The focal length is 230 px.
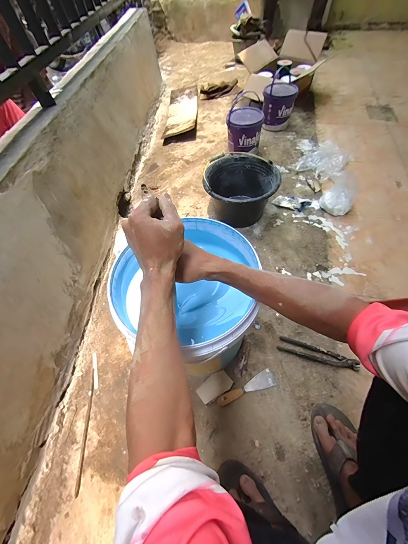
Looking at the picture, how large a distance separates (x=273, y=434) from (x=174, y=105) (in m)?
2.037

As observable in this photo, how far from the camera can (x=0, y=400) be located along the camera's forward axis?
1.644 ft

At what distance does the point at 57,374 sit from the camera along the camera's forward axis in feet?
2.178

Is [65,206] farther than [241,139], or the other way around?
[241,139]

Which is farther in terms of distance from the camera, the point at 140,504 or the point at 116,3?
the point at 116,3

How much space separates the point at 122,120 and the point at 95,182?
1.595 ft

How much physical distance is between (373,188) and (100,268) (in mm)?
1224

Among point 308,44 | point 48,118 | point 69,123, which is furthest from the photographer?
point 308,44

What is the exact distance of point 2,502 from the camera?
50.1cm

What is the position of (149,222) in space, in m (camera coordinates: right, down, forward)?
(-0.071, -0.065, 0.303)

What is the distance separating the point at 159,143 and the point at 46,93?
32.32 inches

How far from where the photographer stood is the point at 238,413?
63.3cm

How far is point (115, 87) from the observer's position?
3.512 feet

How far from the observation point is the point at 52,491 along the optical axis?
1.887 ft

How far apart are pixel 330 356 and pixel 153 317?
0.620 meters

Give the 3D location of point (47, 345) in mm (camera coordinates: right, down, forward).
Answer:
(-433, 203, 637)

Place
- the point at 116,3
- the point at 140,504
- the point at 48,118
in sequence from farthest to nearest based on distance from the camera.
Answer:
the point at 116,3
the point at 48,118
the point at 140,504

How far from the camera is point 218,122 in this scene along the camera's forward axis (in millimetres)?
1516

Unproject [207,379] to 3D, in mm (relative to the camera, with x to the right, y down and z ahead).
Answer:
(12, 315, 676)

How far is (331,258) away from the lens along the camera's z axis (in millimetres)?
885

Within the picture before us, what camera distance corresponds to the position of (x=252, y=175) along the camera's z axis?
1.017m

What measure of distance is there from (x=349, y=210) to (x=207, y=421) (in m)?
0.979
